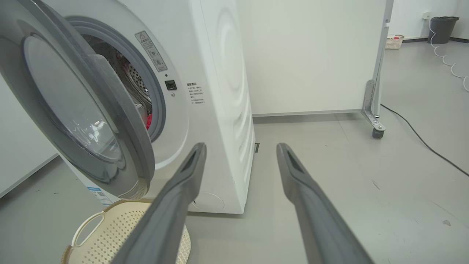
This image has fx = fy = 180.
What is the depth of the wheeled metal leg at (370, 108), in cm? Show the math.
Physical size ≈ 23.4 cm
Edge pixels: (366, 87), (377, 138)
Size in the image = √((377 - 366)² + (138 - 87)²) = 52 px
Depth = focal length · physical size / size in the image = 180 · 23.4 / 52 = 81.0 cm
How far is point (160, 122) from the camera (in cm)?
42.2
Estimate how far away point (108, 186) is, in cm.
42.4
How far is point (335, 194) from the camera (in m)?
0.576
